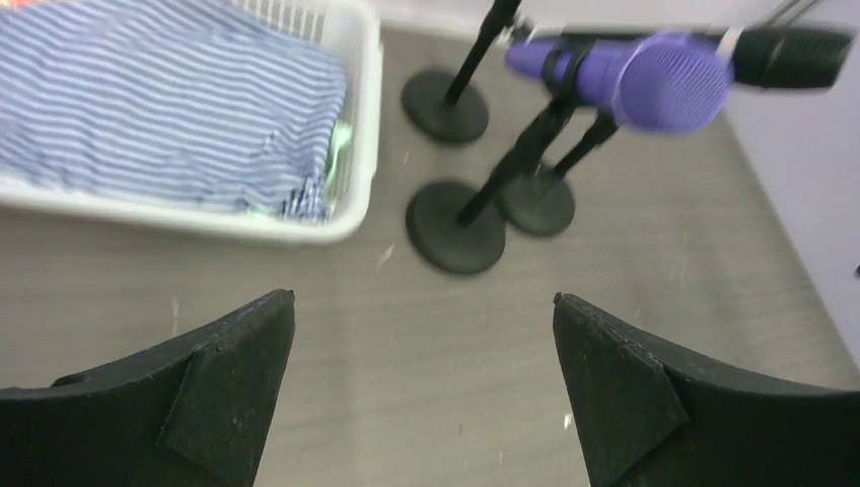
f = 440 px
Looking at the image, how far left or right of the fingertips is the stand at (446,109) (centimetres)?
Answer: Right 2.3 centimetres.
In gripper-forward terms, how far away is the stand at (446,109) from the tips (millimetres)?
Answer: 374 millimetres.
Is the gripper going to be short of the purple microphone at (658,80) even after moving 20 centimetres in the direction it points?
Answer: No.
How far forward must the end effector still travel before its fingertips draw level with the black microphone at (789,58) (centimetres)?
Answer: 20.9 centimetres.
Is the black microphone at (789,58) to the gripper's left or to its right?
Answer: Right.
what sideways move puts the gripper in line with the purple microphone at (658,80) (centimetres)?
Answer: Right 11.7 centimetres.
